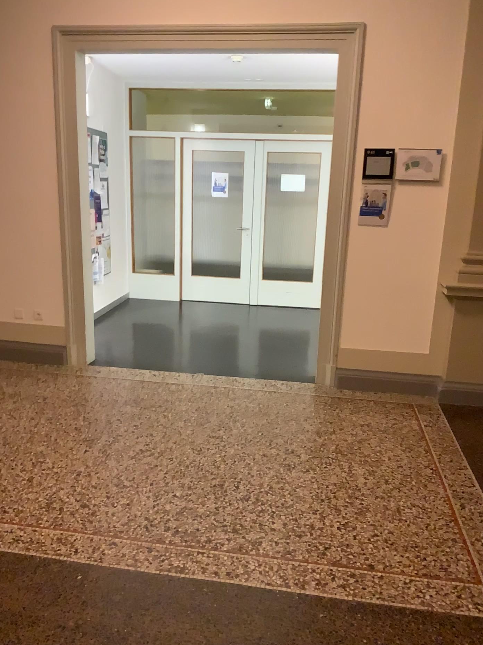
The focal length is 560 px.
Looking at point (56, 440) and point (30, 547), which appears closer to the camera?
point (30, 547)

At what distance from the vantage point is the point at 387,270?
4.14 meters

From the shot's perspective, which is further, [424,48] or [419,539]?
[424,48]

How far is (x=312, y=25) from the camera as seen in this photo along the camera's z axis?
382 cm

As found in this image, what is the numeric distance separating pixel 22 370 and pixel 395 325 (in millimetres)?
2970

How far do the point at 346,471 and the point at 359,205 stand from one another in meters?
1.97

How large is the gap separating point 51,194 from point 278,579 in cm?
340

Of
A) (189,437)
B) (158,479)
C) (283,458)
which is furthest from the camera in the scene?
(189,437)

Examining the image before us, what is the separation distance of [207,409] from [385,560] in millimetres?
1799

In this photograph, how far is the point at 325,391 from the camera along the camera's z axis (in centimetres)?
427

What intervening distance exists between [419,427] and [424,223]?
4.79 ft

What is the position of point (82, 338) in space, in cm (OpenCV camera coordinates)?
(-133, 14, 467)

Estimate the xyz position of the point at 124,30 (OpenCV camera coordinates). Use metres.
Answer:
(-0.85, -2.11, 4.01)

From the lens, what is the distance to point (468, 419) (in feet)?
12.4

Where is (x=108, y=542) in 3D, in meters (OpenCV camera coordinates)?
(-0.57, 0.94, 2.39)

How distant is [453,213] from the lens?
3.97m

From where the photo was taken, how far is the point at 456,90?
3.79 meters

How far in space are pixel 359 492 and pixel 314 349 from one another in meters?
1.82

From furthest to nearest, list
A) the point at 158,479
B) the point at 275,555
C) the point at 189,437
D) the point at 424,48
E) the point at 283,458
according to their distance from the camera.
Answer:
the point at 424,48 → the point at 189,437 → the point at 283,458 → the point at 158,479 → the point at 275,555

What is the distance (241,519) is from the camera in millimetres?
2599

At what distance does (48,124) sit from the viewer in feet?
14.0

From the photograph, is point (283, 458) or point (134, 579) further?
point (283, 458)

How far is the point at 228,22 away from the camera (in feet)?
12.8
